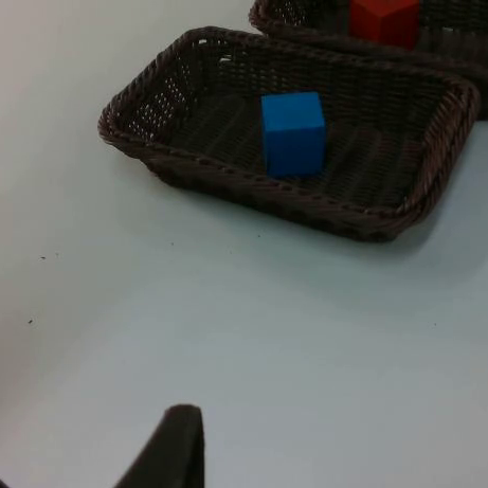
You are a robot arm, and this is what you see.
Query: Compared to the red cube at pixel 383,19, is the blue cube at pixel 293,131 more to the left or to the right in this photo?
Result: Left
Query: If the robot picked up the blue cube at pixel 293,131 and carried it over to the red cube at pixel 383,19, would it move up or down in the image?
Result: Up
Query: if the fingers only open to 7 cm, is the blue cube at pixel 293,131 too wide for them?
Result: No
